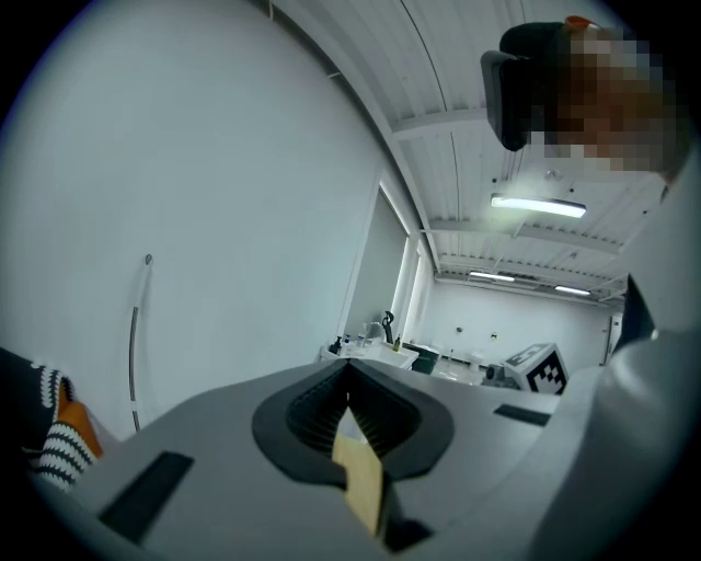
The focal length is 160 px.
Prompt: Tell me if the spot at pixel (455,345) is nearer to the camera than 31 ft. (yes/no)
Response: yes

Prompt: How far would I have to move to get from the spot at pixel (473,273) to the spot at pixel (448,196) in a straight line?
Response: approximately 11.1 ft

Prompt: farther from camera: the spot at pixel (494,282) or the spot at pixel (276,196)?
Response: the spot at pixel (494,282)

